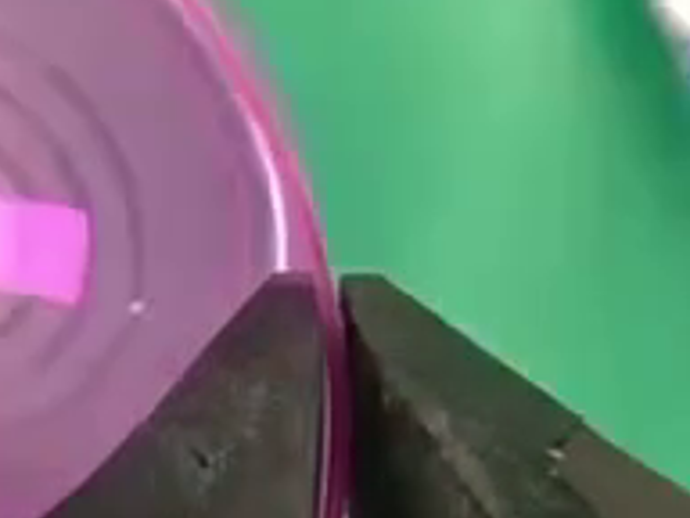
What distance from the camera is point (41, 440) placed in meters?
0.146

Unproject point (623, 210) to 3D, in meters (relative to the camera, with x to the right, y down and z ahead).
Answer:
(0.060, -0.011, 0.263)

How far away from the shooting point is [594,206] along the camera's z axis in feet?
0.862

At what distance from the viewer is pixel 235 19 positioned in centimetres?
25.1

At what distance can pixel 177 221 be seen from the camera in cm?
13.8

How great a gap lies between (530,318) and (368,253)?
0.126 ft

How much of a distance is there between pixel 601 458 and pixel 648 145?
0.197 meters

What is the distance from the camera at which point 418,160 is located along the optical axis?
259mm

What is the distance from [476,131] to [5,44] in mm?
142

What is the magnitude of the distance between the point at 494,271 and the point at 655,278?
35mm

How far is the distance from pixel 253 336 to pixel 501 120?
176 millimetres

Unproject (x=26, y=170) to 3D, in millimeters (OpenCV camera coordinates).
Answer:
(-39, -11, 140)

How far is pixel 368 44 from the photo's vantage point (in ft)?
0.832

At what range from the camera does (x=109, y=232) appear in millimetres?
141

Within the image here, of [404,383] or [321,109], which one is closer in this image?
[404,383]

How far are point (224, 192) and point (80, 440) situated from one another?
0.037 meters

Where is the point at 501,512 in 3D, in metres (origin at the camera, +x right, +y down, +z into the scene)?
(0.008, 0.014, 0.066)

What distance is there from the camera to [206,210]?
0.447 feet

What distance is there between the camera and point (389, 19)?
25.3 cm

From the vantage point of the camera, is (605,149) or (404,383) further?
(605,149)
